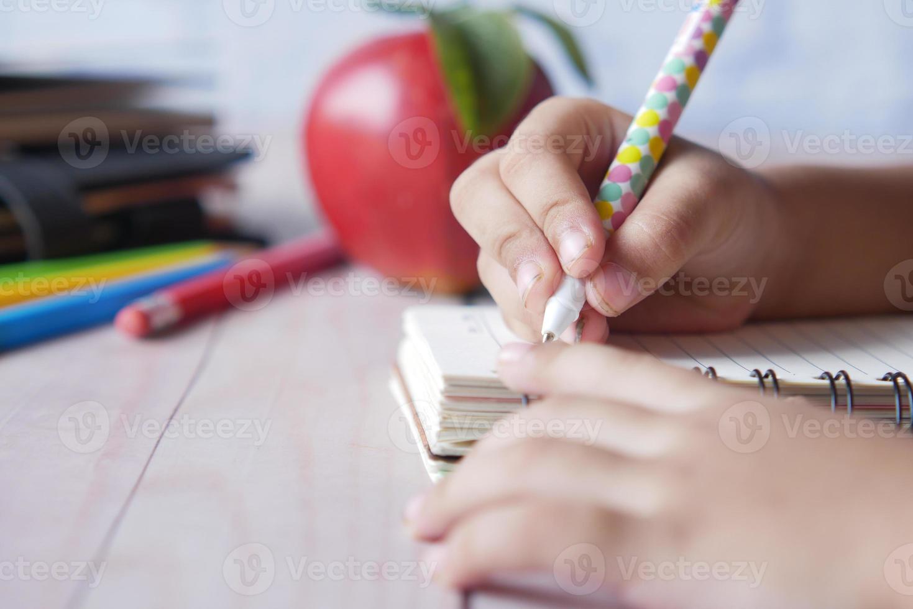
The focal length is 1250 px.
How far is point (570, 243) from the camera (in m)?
0.245
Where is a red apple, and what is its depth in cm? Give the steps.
Location: (397, 160)
Edge pixels: (379, 39), (416, 276)
Size in the image = √((416 - 379)² + (276 - 39)²) = 240 px
Real size ≈ 6.5 cm
Distance from the camera = focal length · real size / size in the image = 1250 · 6.5 / 240 = 33.9 cm
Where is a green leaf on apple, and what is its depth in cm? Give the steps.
Location: (482, 66)
Edge pixels: (463, 7), (500, 128)
Size in the image = √((500 - 463)² + (128 - 7)²) = 127 px
Real size ≈ 3.3 cm
Distance from the camera = focal length · real size / size in the image = 1250 · 3.3 / 127 = 32.5 cm
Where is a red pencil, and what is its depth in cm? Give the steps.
Location: (229, 286)
Edge pixels: (116, 326), (337, 245)
Size in the image = √((337 - 116)² + (326 - 245)²) = 235 px
Real size ≈ 6.7 cm
Distance from the camera = focal length · real size / size in the image = 1250 · 6.7 / 235 = 35.6 cm
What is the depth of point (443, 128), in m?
0.330
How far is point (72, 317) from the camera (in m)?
0.323
